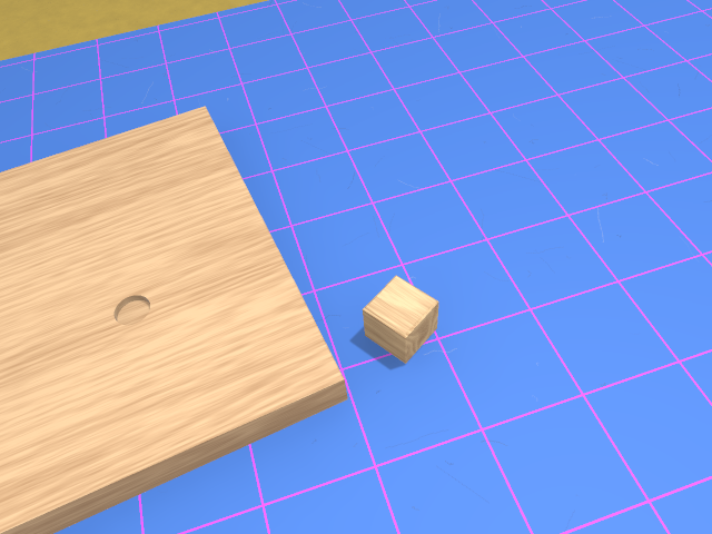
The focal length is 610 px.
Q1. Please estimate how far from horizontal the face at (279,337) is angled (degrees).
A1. approximately 0 degrees

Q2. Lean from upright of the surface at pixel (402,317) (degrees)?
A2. approximately 90 degrees

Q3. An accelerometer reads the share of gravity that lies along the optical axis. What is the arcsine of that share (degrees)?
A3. approximately 52 degrees

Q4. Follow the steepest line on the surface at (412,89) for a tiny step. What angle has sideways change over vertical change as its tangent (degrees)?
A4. approximately 90 degrees

